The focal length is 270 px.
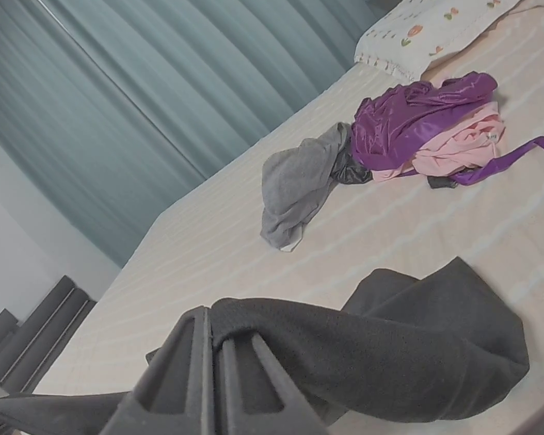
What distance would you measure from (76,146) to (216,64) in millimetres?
1412

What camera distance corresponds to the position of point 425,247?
1.126ft

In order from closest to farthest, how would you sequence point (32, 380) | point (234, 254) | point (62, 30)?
1. point (234, 254)
2. point (62, 30)
3. point (32, 380)

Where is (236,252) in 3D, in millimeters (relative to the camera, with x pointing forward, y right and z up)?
(667, -87, -87)

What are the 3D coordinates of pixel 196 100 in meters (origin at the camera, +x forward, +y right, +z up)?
(1.561, -0.465, 0.751)

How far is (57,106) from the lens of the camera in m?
1.571

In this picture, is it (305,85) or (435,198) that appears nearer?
(435,198)

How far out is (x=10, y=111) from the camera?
158.4 cm

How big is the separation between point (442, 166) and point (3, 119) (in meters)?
3.201

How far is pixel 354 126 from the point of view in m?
0.525

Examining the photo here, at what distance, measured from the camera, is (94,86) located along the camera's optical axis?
4.884 ft

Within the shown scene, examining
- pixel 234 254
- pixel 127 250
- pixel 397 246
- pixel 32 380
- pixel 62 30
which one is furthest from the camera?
pixel 127 250

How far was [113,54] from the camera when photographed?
4.452 ft

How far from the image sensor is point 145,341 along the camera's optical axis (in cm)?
60.1

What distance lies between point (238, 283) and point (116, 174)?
1.888 m

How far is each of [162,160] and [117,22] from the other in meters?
1.038

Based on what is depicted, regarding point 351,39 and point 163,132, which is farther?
point 163,132

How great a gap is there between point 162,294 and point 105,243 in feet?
7.212

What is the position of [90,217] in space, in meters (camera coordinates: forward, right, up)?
(2.254, -1.770, -0.052)

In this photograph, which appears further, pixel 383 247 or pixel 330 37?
pixel 330 37

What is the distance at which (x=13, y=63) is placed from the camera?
1320 mm

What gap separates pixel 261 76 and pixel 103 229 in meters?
2.094

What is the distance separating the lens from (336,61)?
55.97 inches
